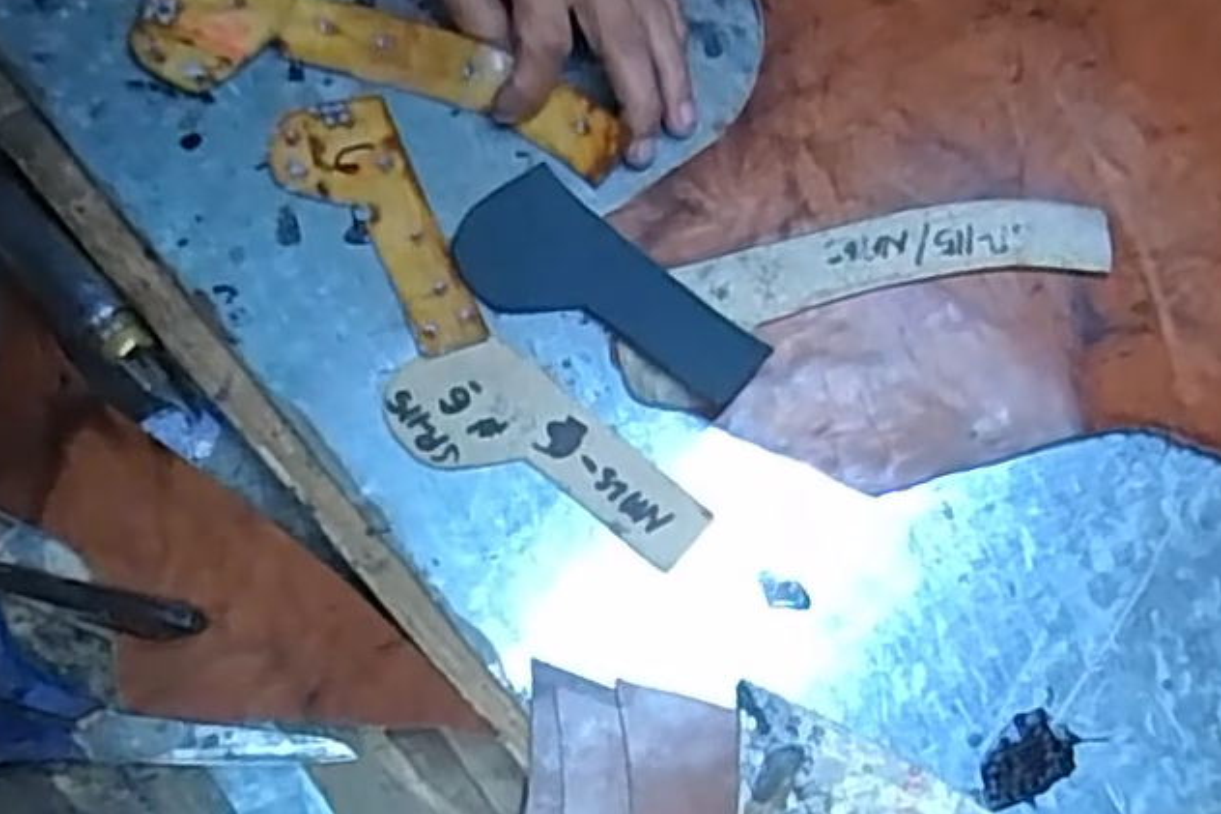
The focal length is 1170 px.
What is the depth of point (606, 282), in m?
0.459
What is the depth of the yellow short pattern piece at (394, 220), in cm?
46.3
